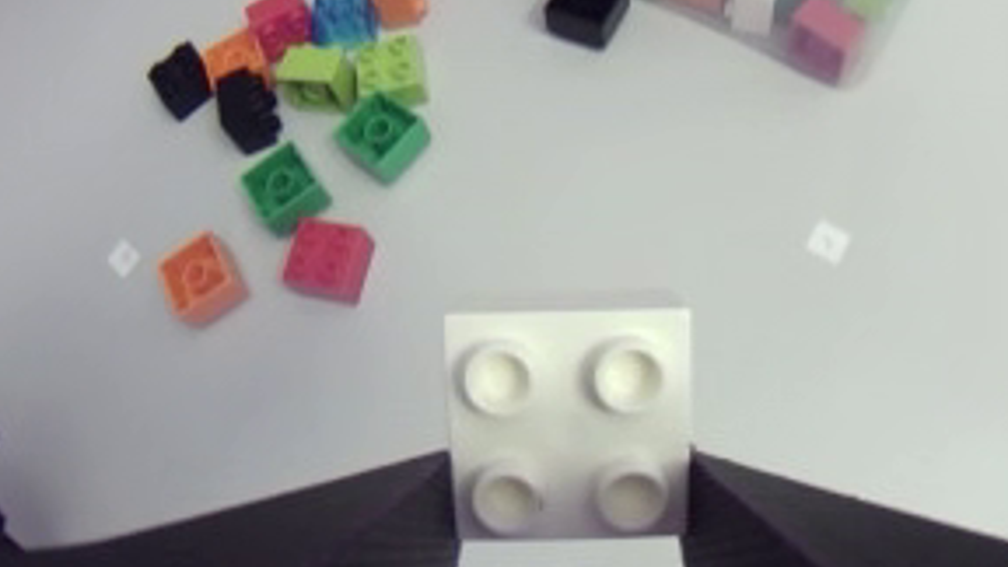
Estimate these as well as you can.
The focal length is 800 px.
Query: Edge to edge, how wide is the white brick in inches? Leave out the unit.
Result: 1.2
